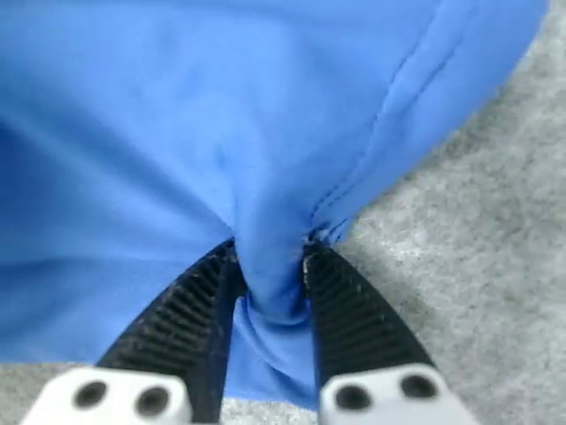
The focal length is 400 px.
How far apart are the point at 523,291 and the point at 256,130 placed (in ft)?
0.324

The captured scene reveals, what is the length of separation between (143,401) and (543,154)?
113mm

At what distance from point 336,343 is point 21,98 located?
0.114 metres

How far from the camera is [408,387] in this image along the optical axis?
3.02 inches

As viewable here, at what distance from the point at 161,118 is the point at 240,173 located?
0.091 feet

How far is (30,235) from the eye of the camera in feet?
0.456

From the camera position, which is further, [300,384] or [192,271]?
[300,384]

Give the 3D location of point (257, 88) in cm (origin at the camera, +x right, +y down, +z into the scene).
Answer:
(-0.5, -3.1, 10.5)

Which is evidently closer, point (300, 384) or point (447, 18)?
point (447, 18)

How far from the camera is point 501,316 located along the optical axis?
0.438 ft

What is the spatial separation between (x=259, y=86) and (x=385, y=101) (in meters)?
0.033

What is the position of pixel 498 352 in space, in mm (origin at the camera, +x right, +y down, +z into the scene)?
(77, 51, 141)

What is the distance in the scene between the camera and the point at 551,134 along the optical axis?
4.15 inches

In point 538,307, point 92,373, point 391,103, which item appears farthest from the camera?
point 538,307

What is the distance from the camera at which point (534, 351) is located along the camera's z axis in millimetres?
139

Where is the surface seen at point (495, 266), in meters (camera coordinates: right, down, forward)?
(0.067, 0.019, 0.125)

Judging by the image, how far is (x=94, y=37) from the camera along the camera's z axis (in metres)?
0.106

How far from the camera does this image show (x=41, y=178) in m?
0.132

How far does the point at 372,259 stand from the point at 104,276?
0.093 metres

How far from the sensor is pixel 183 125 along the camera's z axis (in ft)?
0.377

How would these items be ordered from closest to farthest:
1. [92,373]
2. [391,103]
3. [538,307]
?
[92,373], [391,103], [538,307]

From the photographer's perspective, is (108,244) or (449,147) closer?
(449,147)

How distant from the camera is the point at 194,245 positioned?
0.444ft
